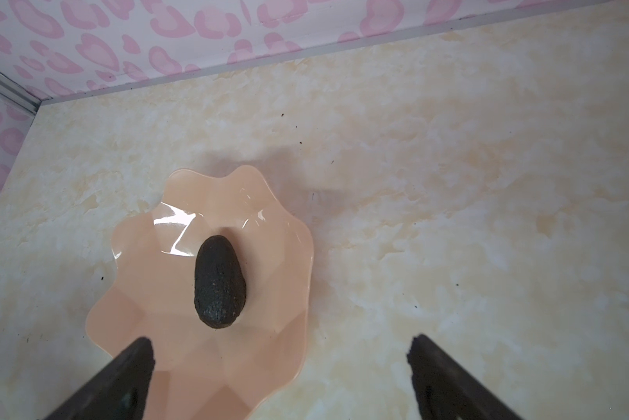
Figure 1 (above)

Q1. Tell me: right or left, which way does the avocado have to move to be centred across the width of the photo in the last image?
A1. Right

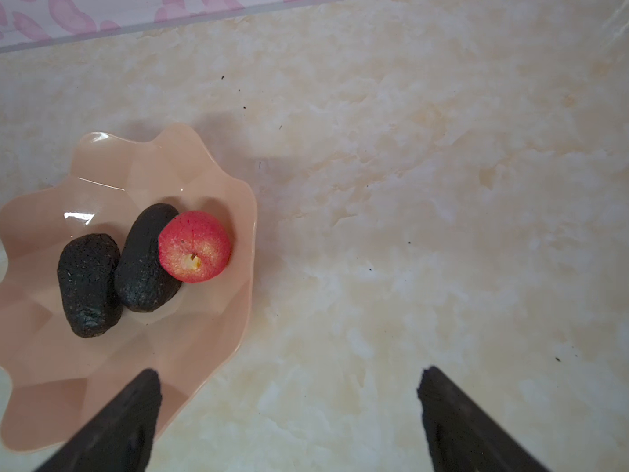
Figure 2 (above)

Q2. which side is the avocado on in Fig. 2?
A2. Left

